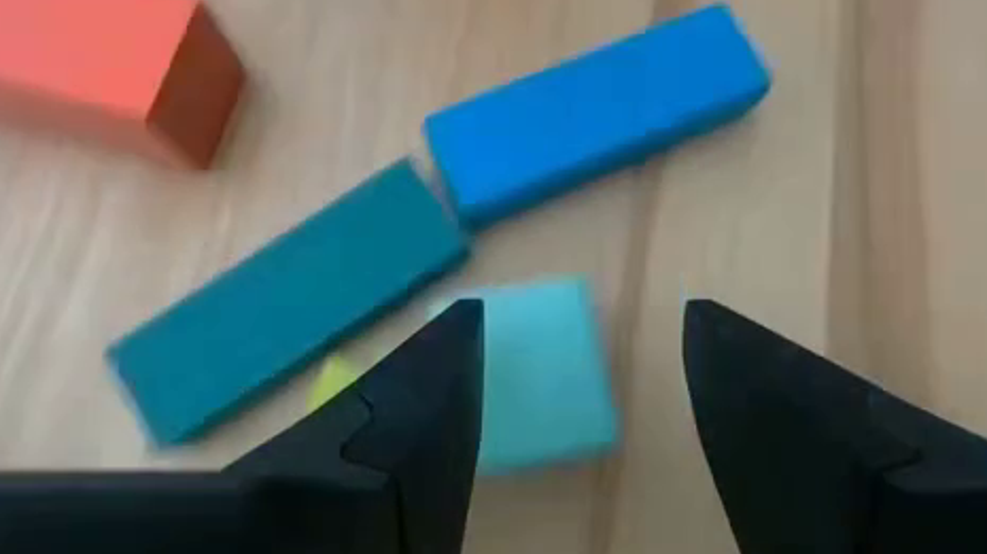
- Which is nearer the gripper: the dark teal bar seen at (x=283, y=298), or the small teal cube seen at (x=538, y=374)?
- the small teal cube
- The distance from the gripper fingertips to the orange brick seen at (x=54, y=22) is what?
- about 4.8 inches
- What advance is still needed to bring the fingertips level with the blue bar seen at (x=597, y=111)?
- about 2.1 inches
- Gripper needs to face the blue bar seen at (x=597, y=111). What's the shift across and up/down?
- 0.3 inches right and 1.0 inches up
